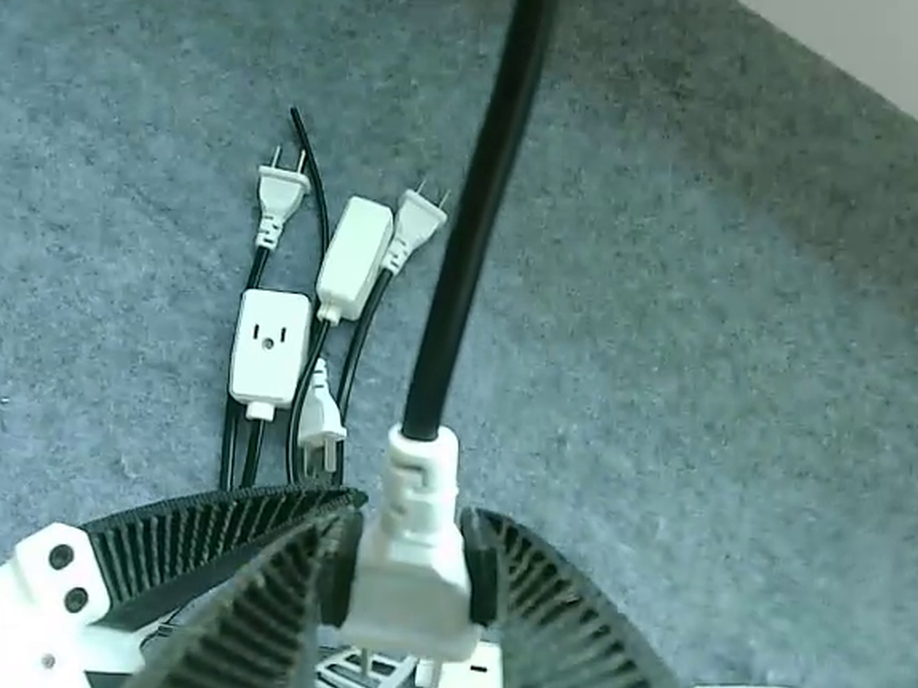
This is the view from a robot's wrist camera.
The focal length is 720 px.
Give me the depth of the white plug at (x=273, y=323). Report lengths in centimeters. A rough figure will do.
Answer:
32
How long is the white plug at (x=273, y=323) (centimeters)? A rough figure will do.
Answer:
6
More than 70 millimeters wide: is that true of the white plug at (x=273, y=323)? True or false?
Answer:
false
